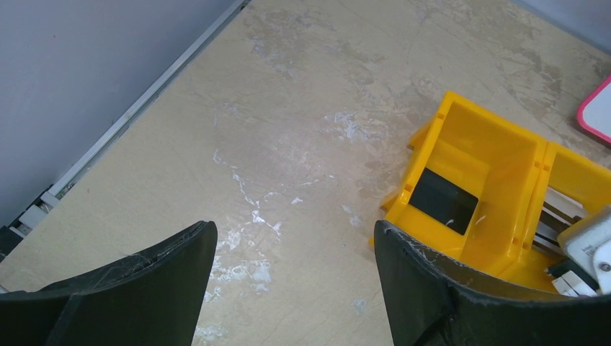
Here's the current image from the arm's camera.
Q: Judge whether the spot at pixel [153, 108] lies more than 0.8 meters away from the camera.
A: No
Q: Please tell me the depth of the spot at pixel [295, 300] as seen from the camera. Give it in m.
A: 0.329
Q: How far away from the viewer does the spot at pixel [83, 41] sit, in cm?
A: 31.1
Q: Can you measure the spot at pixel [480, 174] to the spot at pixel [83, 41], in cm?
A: 47.2
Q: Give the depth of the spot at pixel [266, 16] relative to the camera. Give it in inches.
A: 17.2
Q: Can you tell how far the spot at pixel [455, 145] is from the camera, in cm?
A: 38.7
